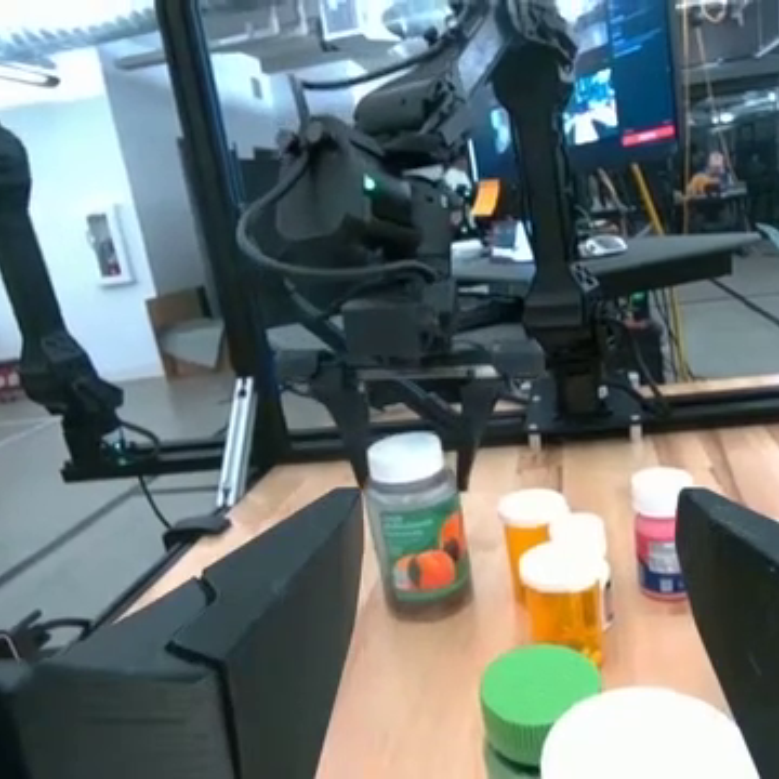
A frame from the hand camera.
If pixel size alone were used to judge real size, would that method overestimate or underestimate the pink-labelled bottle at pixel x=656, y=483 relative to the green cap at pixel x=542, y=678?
underestimate
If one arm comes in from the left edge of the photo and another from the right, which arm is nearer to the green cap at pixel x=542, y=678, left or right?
right
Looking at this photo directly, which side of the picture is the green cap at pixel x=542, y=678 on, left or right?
right
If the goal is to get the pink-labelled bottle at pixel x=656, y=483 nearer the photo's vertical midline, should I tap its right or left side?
right
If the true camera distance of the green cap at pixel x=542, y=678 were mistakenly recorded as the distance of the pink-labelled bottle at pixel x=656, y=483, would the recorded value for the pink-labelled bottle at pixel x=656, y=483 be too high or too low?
too low
